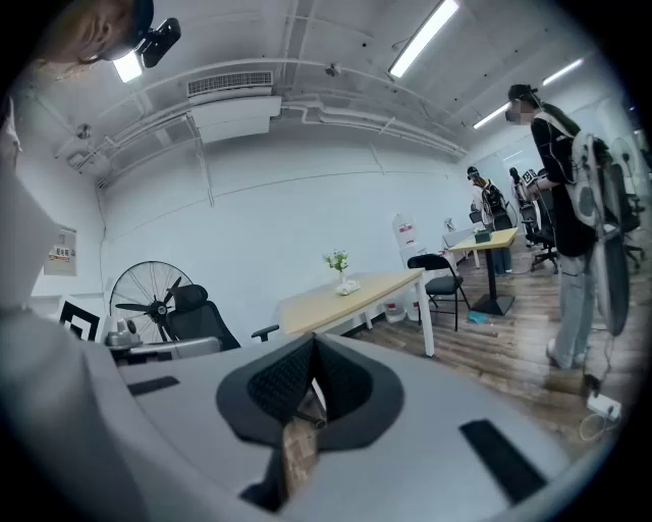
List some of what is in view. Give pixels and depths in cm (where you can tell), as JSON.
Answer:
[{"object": "standing person", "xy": [566, 205]}, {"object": "pack", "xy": [348, 291], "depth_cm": 98.1}]

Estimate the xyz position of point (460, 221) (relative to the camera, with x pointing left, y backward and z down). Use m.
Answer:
(-3.219, -2.737, -0.890)

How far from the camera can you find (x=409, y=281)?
2.882 ft

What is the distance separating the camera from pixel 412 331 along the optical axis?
138.3cm

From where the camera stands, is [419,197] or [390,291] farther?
[419,197]

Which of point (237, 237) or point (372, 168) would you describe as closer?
point (237, 237)

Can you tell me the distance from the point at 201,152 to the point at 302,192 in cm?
141.7

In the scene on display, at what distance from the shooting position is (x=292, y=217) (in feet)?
5.578

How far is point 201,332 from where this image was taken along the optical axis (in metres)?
0.869

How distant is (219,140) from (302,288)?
6.741 feet

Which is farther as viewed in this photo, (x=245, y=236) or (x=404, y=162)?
(x=404, y=162)

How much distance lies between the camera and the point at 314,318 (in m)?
0.741

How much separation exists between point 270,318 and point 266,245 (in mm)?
785

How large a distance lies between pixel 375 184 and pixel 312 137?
116.5 cm

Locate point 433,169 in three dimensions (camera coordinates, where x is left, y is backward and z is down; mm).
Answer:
(-2486, -2634, -1996)

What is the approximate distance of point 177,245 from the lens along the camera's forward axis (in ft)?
4.306

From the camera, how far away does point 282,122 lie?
70.50 inches

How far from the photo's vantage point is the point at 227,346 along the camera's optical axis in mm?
946
